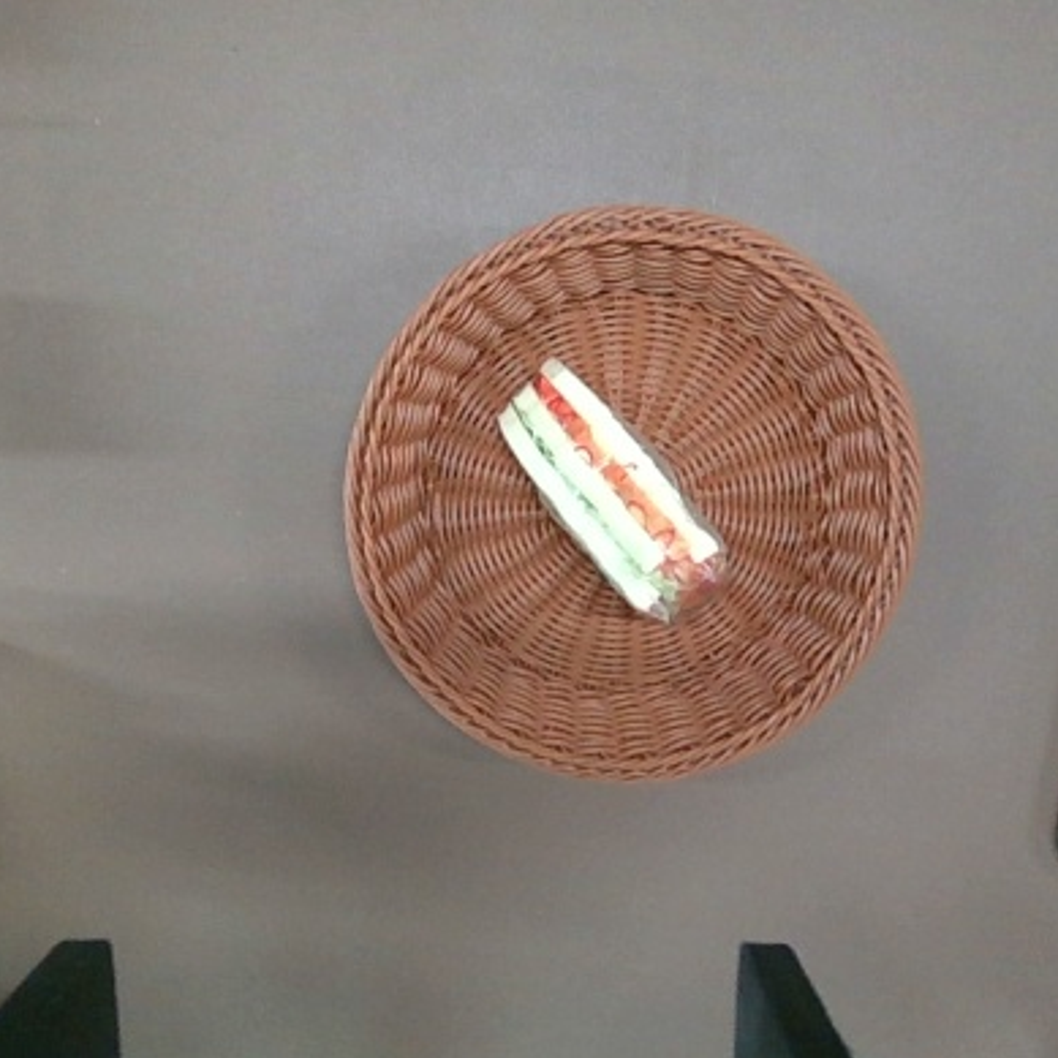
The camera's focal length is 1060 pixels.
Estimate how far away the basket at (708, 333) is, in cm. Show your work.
Physical size ≈ 29.2 cm
Opposite edges: (633, 208), (633, 779)
Size in the image = 779 - 208 = 571 px
Distance = focal length × physical size / size in the image = 1060 × 29.2 / 571 = 54.2 cm
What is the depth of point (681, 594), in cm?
47.6
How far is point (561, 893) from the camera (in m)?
0.644
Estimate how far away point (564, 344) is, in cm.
56.3
